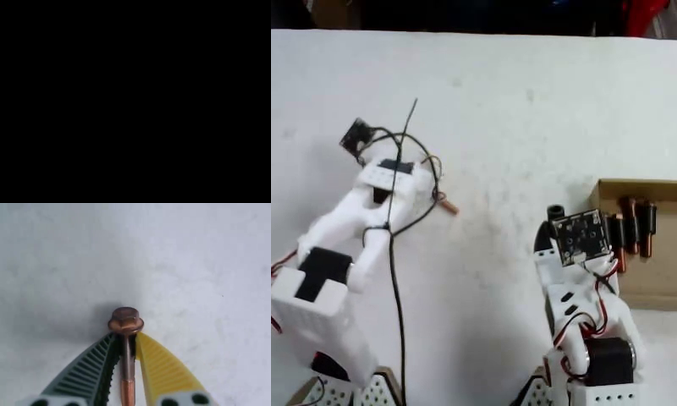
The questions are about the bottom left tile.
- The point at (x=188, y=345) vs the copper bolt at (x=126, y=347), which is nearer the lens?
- the copper bolt at (x=126, y=347)
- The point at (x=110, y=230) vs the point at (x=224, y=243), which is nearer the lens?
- the point at (x=110, y=230)
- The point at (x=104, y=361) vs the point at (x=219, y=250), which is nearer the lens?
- the point at (x=104, y=361)
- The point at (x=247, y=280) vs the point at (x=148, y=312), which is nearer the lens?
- the point at (x=148, y=312)
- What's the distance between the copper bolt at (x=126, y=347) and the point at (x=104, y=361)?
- 2.1 cm
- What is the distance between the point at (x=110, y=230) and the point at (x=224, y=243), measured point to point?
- 9.1 cm
